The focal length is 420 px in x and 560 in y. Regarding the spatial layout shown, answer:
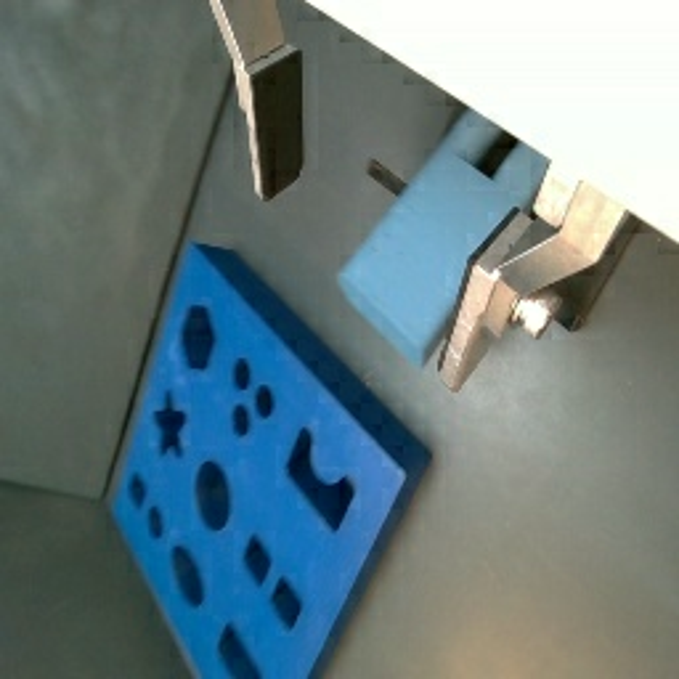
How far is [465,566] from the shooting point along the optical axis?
0.906 ft

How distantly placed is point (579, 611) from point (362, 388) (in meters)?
0.168

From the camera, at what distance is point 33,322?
0.420 metres

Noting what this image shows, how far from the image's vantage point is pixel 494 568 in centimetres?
26.6

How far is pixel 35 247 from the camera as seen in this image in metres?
0.397

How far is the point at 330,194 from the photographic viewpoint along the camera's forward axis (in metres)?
0.330

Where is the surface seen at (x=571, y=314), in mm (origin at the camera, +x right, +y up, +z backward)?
(106, 9, -182)

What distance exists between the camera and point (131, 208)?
40.0cm

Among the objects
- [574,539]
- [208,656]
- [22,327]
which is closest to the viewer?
[574,539]

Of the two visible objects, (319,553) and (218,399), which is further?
(218,399)

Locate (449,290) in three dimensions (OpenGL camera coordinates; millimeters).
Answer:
(52, 17, -184)

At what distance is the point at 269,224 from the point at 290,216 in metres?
0.023

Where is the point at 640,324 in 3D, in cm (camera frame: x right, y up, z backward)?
(16.8, 0.7, -22.4)

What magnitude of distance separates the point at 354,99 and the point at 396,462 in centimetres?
20.6

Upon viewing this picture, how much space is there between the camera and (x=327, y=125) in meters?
0.330

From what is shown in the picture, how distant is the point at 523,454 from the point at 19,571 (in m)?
0.493

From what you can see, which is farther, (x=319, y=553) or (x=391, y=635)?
(x=391, y=635)

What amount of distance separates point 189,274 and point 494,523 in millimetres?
270

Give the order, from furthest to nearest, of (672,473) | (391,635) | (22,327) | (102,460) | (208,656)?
(102,460)
(22,327)
(208,656)
(391,635)
(672,473)

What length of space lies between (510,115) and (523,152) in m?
0.152

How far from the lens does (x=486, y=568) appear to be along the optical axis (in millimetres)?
269

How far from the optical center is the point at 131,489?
39.9 cm

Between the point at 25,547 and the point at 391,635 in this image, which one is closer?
the point at 391,635
